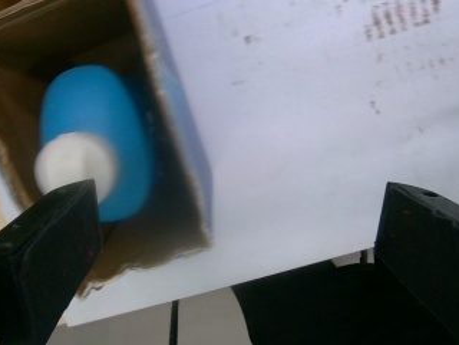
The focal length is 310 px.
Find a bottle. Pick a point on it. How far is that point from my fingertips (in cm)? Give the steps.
Where the fingertips would meet: at (233, 193), depth: about 11.4 cm
Bottle: at (96, 122), depth: about 15.5 cm
Ahead = object depth - fingertip depth = 15.5 - 11.4 = 4.1 cm
Right of the fingertips: about -6.4 cm
Down from the fingertips: about -3.2 cm
Distance = sqrt(ahead^2 + right^2 + down^2) = sqrt(4.1^2 + (-6.4)^2 + (-3.2)^2) = 8.2 cm
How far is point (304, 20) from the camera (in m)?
0.298
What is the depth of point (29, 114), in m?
0.199
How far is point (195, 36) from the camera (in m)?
0.301
